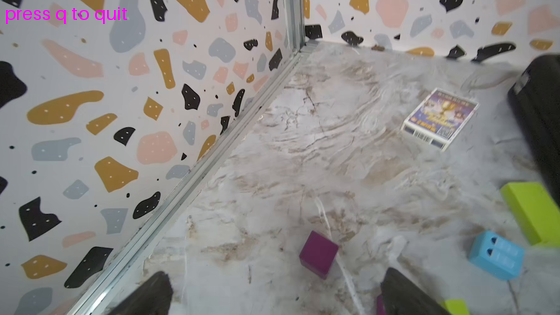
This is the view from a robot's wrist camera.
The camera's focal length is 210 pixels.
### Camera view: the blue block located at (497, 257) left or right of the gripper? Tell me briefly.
Going by the photo, right.

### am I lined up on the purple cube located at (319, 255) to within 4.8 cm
No

